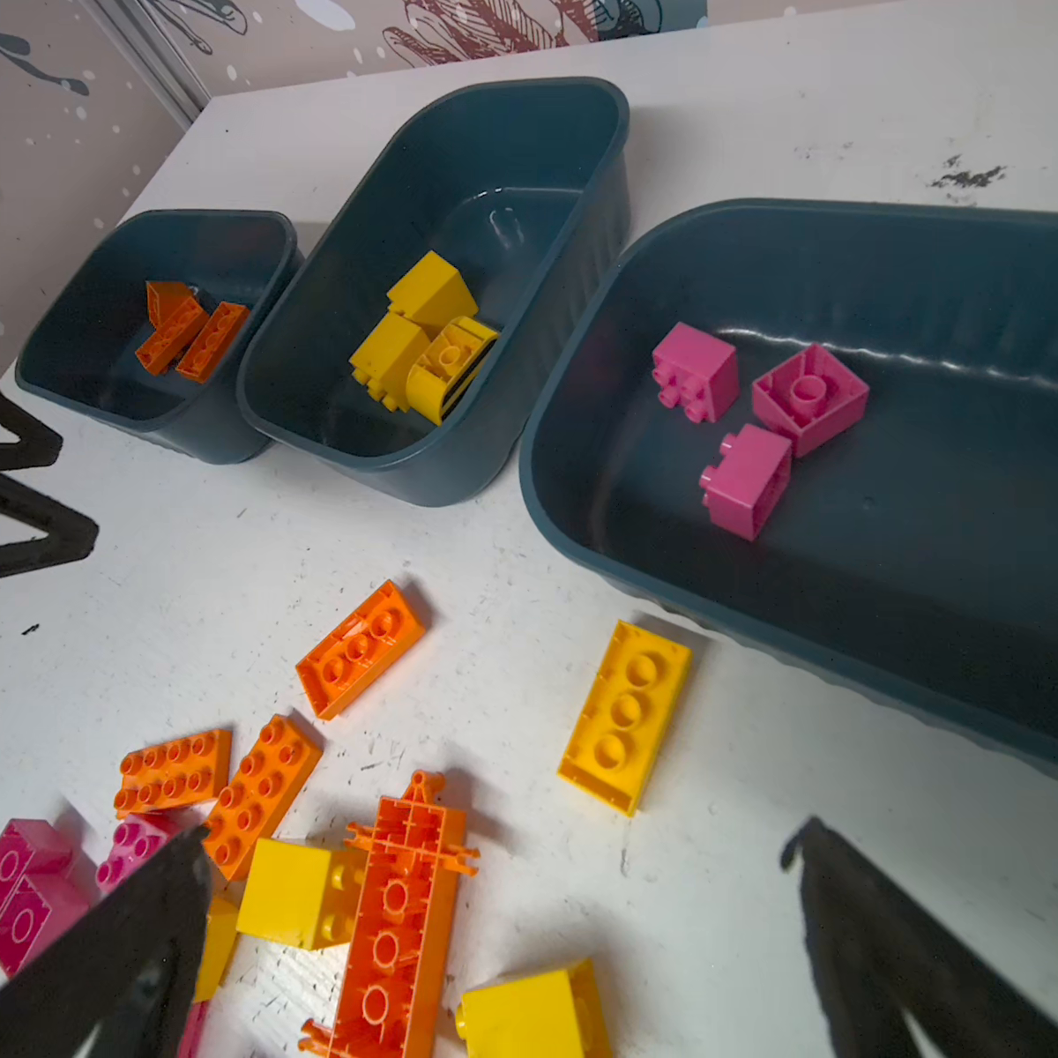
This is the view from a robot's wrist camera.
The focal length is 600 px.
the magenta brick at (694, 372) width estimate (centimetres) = 4.2
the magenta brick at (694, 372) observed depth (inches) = 10.3
